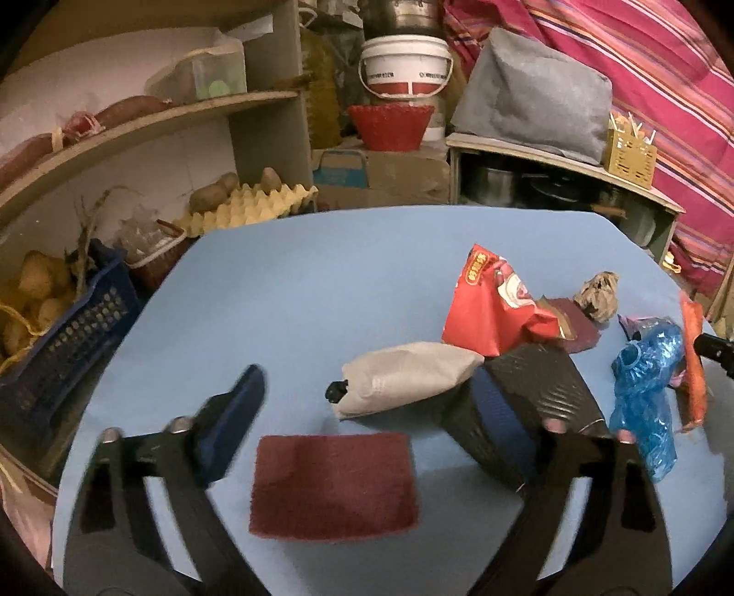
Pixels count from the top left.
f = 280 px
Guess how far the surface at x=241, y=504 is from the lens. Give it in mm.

114mm

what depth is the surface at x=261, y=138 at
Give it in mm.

650mm

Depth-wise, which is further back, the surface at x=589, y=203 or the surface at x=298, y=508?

the surface at x=589, y=203

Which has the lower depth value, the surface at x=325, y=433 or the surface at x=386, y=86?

the surface at x=325, y=433

